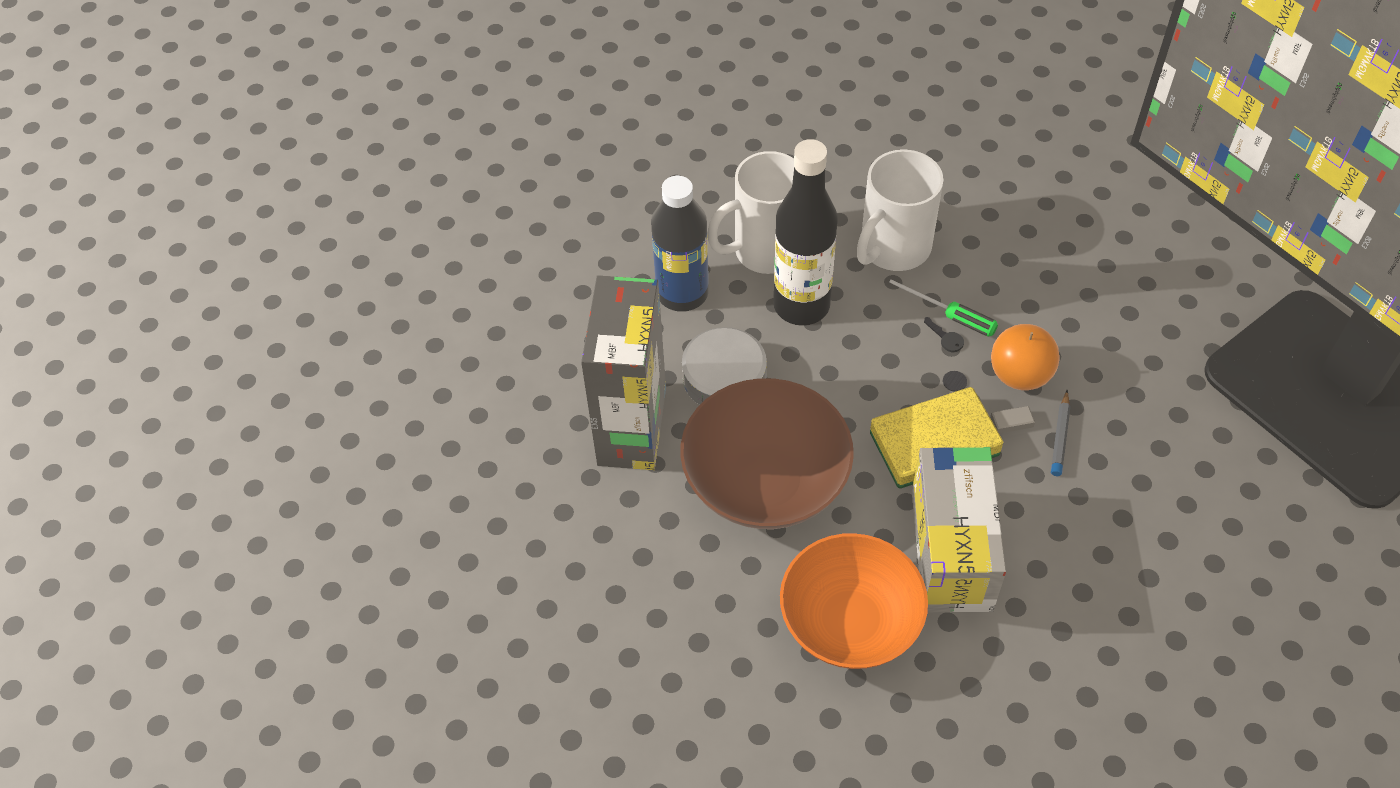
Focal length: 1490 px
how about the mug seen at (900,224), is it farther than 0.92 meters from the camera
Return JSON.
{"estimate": true}
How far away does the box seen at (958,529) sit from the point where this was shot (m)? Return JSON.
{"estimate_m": 1.32}
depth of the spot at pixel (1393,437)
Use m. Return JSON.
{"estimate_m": 1.45}
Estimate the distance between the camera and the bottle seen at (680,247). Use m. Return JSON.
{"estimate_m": 1.47}
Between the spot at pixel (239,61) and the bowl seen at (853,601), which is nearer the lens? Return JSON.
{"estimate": "bowl seen at (853,601)"}
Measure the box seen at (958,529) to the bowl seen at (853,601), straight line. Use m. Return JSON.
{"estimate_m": 0.12}
